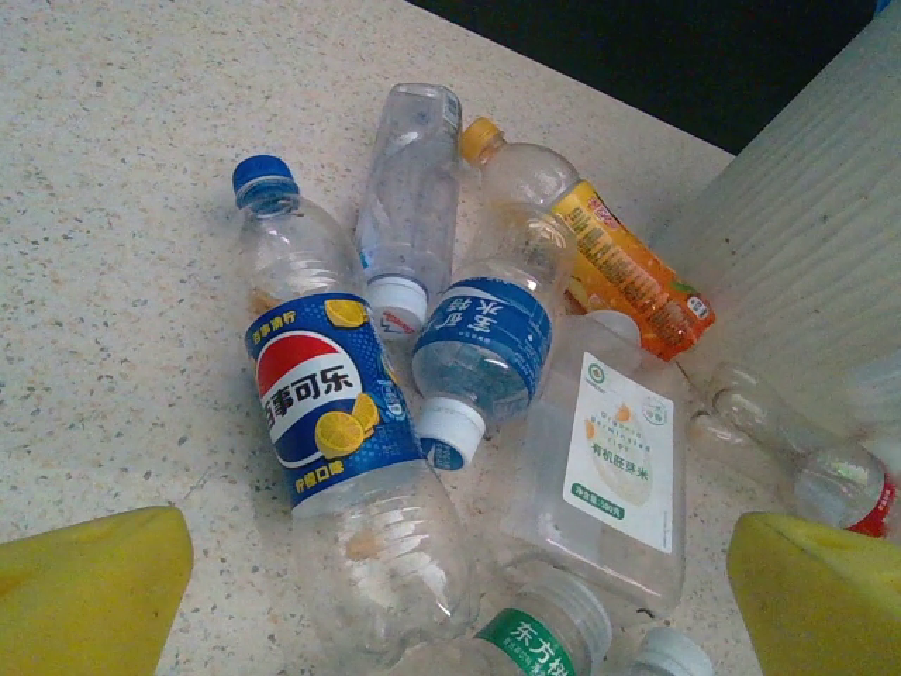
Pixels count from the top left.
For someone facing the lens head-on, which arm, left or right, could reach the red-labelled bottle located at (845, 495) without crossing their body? left
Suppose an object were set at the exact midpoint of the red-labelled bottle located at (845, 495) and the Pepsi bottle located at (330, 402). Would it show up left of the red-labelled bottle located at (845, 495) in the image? yes
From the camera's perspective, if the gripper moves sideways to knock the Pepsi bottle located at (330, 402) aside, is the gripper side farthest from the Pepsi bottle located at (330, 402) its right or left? right
